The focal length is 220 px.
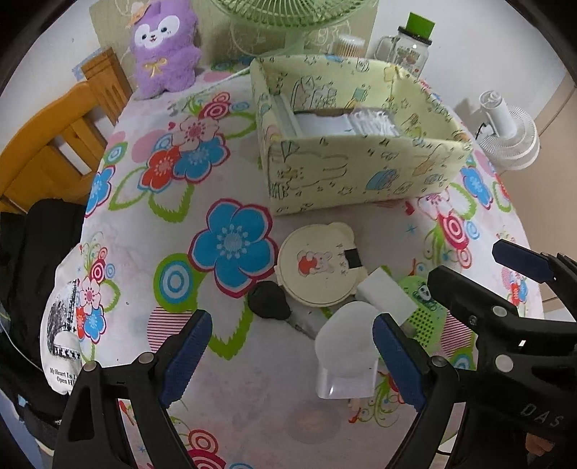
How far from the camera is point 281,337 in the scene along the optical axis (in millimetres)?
175

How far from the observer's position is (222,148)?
237mm

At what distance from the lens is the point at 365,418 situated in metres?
0.152

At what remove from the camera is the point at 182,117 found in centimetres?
25.8

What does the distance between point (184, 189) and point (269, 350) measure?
185mm

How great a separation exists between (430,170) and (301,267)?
151 millimetres

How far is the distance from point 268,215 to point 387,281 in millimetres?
123

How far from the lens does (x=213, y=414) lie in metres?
0.148

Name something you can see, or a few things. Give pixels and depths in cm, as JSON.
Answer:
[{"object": "white plug-in night light", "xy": [348, 355], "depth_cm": 13.2}, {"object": "black key fob", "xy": [268, 305], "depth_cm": 18.0}, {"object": "green panda speaker", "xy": [424, 308], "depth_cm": 17.9}, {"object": "white charger block", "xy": [391, 297], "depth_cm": 14.7}, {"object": "flowered tablecloth", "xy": [230, 248], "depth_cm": 19.7}, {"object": "pale yellow fabric storage box", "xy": [360, 173], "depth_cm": 15.8}]

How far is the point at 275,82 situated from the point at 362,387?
1.005 ft

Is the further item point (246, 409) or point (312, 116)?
point (312, 116)

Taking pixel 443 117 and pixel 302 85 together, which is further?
pixel 302 85

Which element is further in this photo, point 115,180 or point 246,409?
point 115,180

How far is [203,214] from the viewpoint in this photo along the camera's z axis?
207 mm

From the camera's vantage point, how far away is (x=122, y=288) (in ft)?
0.582

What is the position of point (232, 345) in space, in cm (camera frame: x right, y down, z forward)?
(-4.9, 7.8, 17.0)

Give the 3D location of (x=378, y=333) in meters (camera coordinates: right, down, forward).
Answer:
(0.045, 0.042, 0.102)

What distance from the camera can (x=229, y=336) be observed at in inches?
6.80
